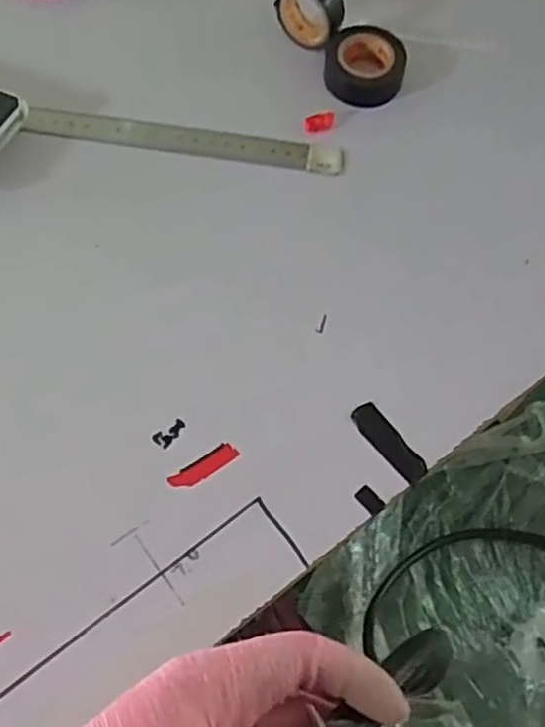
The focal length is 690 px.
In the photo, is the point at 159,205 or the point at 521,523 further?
the point at 521,523

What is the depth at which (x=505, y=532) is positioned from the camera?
1.050 metres

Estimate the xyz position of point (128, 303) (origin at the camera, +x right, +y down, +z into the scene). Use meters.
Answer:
(-0.083, -0.034, 0.410)

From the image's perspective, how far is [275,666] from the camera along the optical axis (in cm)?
23.8

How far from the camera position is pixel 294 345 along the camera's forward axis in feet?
1.324

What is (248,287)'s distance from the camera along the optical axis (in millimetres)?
414

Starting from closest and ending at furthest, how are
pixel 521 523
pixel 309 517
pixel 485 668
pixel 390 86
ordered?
pixel 309 517 < pixel 390 86 < pixel 485 668 < pixel 521 523

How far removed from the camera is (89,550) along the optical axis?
343 mm

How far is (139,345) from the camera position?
401 mm

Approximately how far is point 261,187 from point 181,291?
86 mm

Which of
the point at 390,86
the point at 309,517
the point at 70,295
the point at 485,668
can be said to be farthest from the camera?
the point at 485,668

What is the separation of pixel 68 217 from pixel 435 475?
784mm

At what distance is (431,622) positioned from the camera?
3.190 feet

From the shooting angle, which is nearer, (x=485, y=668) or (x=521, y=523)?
(x=485, y=668)

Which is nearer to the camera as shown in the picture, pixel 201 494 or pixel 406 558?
pixel 201 494

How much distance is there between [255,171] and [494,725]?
849mm

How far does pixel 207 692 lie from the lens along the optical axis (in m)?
0.226

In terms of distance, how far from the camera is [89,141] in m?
0.456

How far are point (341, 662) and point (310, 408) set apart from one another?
0.158 meters

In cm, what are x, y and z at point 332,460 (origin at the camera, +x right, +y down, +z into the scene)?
(3.2, 5.2, 36.1)

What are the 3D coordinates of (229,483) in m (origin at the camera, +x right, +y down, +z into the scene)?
(-0.022, 0.063, 0.356)

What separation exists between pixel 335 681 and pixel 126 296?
0.253m
